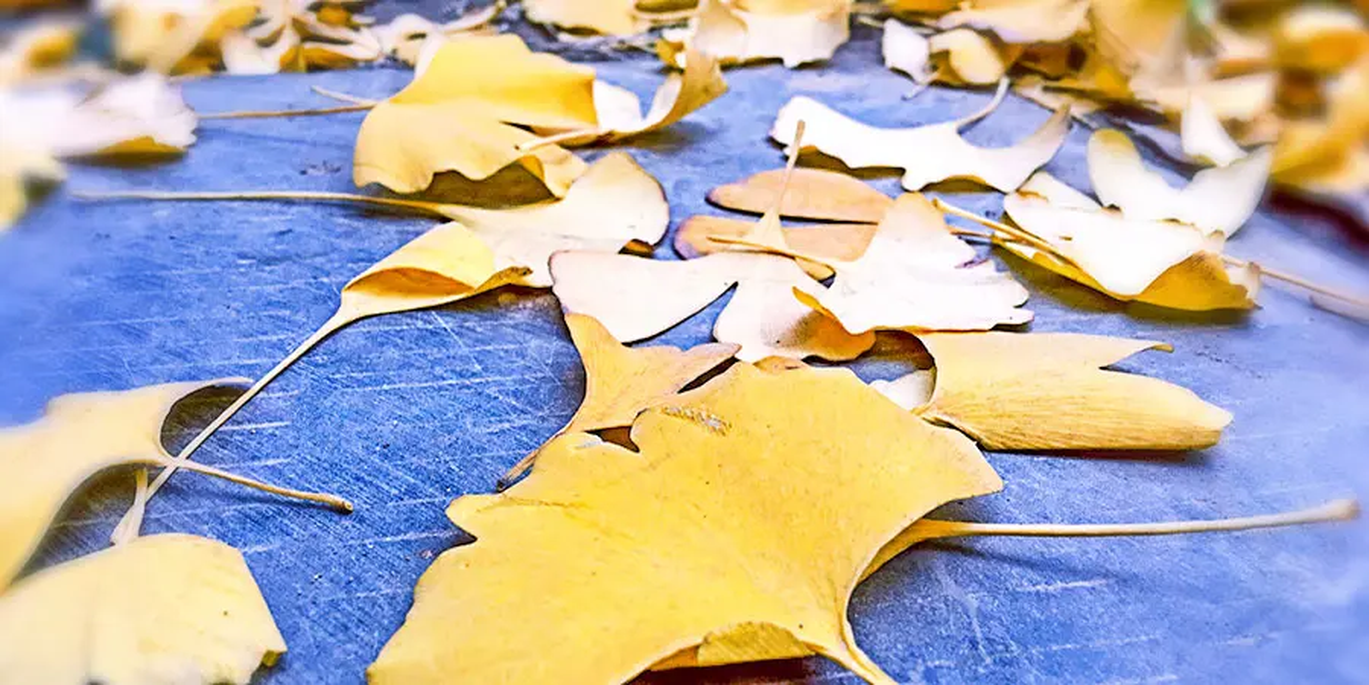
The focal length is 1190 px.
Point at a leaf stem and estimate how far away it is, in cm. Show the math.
Pixel: (1137, 530)
Endpoints: (917, 533), (1359, 515)
Size in pixels = sqrt((1359 - 917)^2 + (533 - 515)^2) = 442 px
Physical size ≈ 5.2 cm
Depth = focal length * physical size / size in pixels = 1190 * 5.2 / 442 = 14.0 cm
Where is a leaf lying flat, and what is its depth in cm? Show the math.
Pixel: (1053, 393)
Endpoints: (876, 387), (1229, 417)
Size in pixels = sqrt((1229 - 876)^2 + (417 - 387)^2) = 354 px
Physical size ≈ 4.6 cm
Depth = focal length * physical size / size in pixels = 1190 * 4.6 / 354 = 15.5 cm
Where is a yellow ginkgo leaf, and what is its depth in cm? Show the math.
Pixel: (472, 258)
Endpoints: (116, 532), (650, 175)
Size in pixels = sqrt((650 - 116)^2 + (532 - 175)^2) = 642 px
Physical size ≈ 10.4 cm
Depth = focal length * physical size / size in pixels = 1190 * 10.4 / 642 = 19.3 cm
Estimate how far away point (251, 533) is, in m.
0.14
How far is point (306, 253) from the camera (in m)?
0.19
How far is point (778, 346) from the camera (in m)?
0.17
